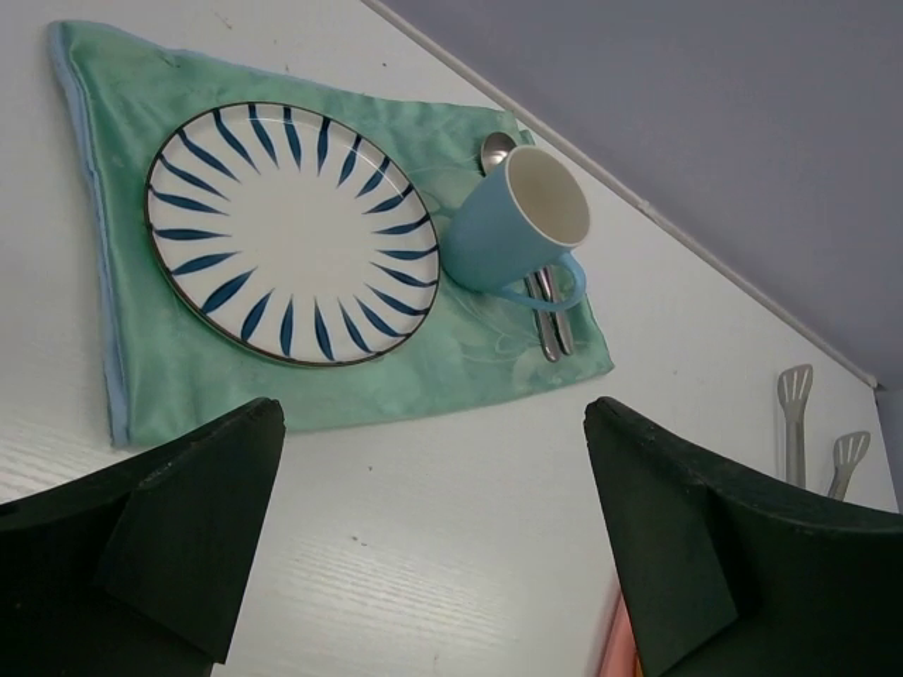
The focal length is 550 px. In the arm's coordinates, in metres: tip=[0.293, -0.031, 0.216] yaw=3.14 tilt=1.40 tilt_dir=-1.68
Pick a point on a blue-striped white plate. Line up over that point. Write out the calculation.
Blue-striped white plate: at (292, 233)
Going straight down, the gripper lands at: (251, 521)
Offset right in the picture ≈ -0.006 m (measured parallel to the ground, though from here the point appears right of the landing spot)
Offset up in the picture ≈ 0.186 m
Picture right, in the arm's axes = (cos(yaw), sin(yaw)) = (cos(3.14), sin(3.14)) = (-1.000, 0.002)
Picture up, in the arm's axes = (-sin(yaw), cos(yaw)) = (-0.002, -1.000)
Move = offset right × picture right + offset up × picture up = -0.006 × (-1.000, 0.002) + 0.186 × (-0.002, -1.000) = (0.006, -0.186) m
Goal = tip + move = (0.293, -0.031) + (0.006, -0.186) = (0.299, -0.217) m
Length of the move = √(0.006² + (-0.186)²) = 0.186 m
Lined up before the move (within 0.02 m)? 0.186 ≥ 0.02, so no
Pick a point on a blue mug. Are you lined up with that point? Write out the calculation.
Blue mug: at (522, 222)
Going straight down, the gripper lands at: (251, 521)
Offset right in the picture ≈ 0.123 m
Offset up in the picture ≈ 0.189 m
Picture right, in the arm's axes = (cos(yaw), sin(yaw)) = (cos(3.14), sin(3.14)) = (-1.000, 0.002)
Picture up, in the arm's axes = (-sin(yaw), cos(yaw)) = (-0.002, -1.000)
Move = offset right × picture right + offset up × picture up = 0.123 × (-1.000, 0.002) + 0.189 × (-0.002, -1.000) = (-0.123, -0.189) m
Goal = tip + move = (0.293, -0.031) + (-0.123, -0.189) = (0.170, -0.220) m
Length of the move = √((-0.123)² + (-0.189)²) = 0.225 m
Lined up (within 0.02 m)? 0.225 ≥ 0.02, so no
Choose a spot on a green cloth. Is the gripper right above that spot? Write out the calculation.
Green cloth: at (177, 374)
Going straight down, the gripper lands at: (251, 521)
Offset right in the picture ≈ -0.054 m
Offset up in the picture ≈ 0.069 m
Picture right, in the arm's axes = (cos(yaw), sin(yaw)) = (cos(3.14), sin(3.14)) = (-1.000, 0.002)
Picture up, in the arm's axes = (-sin(yaw), cos(yaw)) = (-0.002, -1.000)
Move = offset right × picture right + offset up × picture up = -0.054 × (-1.000, 0.002) + 0.069 × (-0.002, -1.000) = (0.054, -0.069) m
Goal = tip + move = (0.293, -0.031) + (0.054, -0.069) = (0.347, -0.100) m
Length of the move = √(0.054² + (-0.069)²) = 0.088 m
Lined up (within 0.02 m)? 0.088 ≥ 0.02, so no
